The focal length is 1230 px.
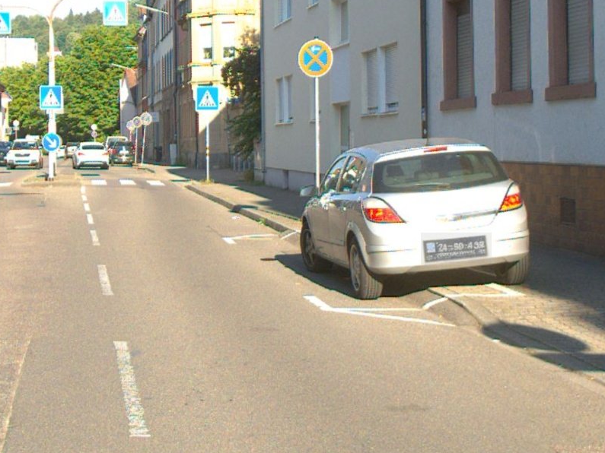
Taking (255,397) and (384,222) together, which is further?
(384,222)

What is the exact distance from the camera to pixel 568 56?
15751mm

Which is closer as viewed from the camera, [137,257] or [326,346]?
[326,346]

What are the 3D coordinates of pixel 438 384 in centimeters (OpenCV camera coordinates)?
(85, 96, 807)

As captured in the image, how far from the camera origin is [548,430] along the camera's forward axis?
6967 mm

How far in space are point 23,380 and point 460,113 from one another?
12.7m

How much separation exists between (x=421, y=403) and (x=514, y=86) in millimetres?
10728

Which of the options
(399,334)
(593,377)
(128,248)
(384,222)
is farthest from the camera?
(128,248)

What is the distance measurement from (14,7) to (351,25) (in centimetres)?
2281

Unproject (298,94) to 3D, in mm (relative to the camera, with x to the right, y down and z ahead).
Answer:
(-91, -3406, 33417)

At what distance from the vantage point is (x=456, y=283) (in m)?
12.8

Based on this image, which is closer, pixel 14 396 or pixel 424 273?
pixel 14 396

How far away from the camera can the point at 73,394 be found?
7.35m

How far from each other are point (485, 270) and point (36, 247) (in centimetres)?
692

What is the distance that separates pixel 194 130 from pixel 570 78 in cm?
4877

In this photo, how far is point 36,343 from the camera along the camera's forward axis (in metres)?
9.31

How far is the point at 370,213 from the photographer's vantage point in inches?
471

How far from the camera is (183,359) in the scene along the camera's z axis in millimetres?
8751

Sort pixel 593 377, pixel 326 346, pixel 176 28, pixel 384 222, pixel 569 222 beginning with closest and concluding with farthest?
pixel 593 377 < pixel 326 346 < pixel 384 222 < pixel 569 222 < pixel 176 28

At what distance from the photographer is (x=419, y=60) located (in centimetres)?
2208

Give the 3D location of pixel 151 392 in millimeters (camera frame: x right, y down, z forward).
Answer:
(-927, 975, 7588)

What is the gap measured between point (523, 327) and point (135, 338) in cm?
329

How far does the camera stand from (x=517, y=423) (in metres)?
7.07
